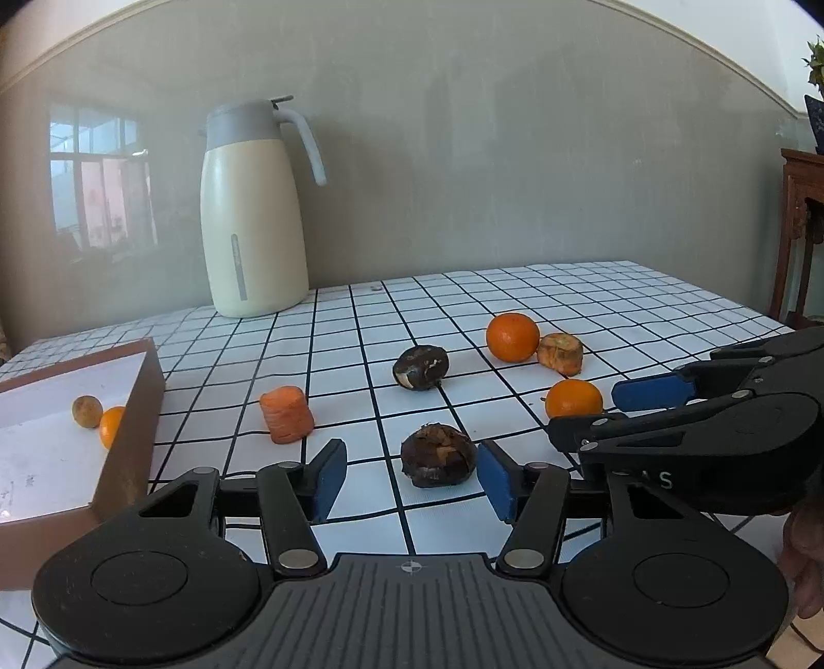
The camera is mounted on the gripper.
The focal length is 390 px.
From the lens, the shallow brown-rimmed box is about 14.2 cm away.
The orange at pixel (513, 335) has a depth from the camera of 28.1 cm.
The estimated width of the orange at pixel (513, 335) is 4.2 cm.
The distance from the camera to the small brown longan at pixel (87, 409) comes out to 21.2 cm.
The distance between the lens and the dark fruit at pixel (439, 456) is 17.3 cm.
